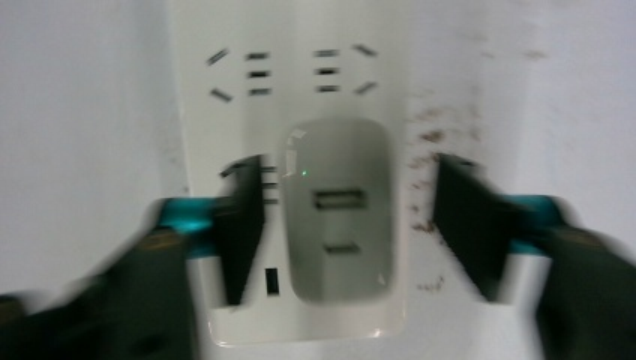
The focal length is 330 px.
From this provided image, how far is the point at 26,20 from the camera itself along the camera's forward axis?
137 millimetres

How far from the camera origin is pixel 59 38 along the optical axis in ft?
0.46

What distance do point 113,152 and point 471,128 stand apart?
6.68 inches

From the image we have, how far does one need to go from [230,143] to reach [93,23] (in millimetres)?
82

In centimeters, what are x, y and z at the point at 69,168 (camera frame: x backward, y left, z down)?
(-15.0, 11.5, -0.5)

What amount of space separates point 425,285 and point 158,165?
14.7 cm

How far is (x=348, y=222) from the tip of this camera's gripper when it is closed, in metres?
0.02

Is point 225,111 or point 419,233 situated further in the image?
point 419,233

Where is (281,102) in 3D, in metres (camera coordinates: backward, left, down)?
(-0.123, 0.014, -0.029)

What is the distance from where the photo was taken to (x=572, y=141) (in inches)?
6.35

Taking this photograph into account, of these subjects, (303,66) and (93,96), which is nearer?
(303,66)

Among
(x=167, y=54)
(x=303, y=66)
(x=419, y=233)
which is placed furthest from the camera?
(x=419, y=233)

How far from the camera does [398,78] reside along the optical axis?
0.406 feet

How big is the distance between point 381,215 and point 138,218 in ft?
0.38

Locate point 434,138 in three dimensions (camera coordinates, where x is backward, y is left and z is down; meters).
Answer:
(-0.157, -0.056, -0.020)

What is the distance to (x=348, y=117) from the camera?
0.411 feet

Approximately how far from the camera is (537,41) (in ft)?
0.50

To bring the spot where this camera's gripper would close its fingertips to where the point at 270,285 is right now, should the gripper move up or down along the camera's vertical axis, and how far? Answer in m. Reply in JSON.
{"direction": "down", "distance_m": 0.038}

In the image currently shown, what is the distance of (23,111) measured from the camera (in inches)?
5.69

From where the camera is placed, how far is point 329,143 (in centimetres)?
12.7

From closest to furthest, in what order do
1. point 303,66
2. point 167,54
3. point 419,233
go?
point 303,66, point 167,54, point 419,233

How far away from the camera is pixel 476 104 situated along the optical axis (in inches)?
6.11

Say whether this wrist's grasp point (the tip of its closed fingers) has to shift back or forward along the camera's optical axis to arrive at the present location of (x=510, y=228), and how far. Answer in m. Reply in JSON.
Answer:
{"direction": "back", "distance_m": 0.039}

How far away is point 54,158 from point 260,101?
105 mm

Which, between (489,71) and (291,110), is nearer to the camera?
(291,110)

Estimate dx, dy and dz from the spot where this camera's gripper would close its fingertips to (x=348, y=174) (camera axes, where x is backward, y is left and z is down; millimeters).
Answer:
(-16, -3, -8)

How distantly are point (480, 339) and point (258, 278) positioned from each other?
0.13m
